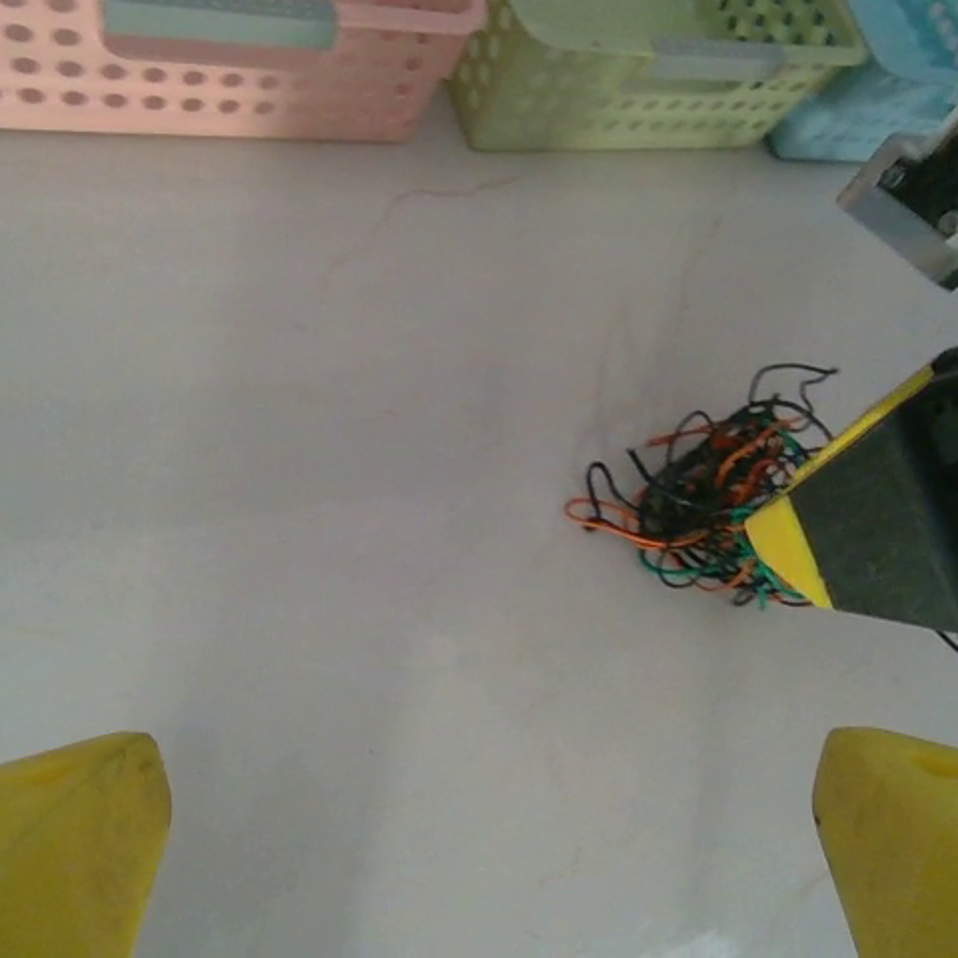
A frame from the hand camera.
Operator: is the robot's hand on the left or right of the pink basket at column 18, row 64 in this shot?
Robot: Right.
Operator: Would moving right or moving left take the gripper toward the pale green perforated plastic basket at column 563, row 74?
Robot: Right.
